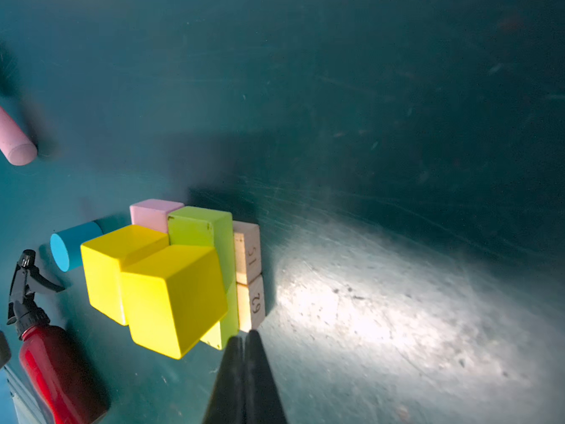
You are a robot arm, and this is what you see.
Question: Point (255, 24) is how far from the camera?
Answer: Approximately 119 millimetres.

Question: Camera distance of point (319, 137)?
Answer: Approximately 120 millimetres.

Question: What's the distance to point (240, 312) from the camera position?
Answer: Approximately 145 millimetres.

